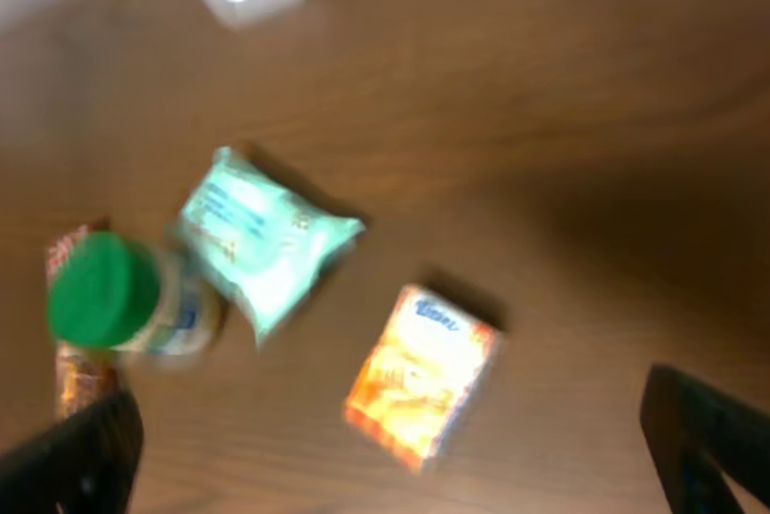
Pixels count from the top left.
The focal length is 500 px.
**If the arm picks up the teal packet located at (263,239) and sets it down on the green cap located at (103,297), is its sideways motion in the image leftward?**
Yes

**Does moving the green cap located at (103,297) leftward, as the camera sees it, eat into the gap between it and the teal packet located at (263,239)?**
No

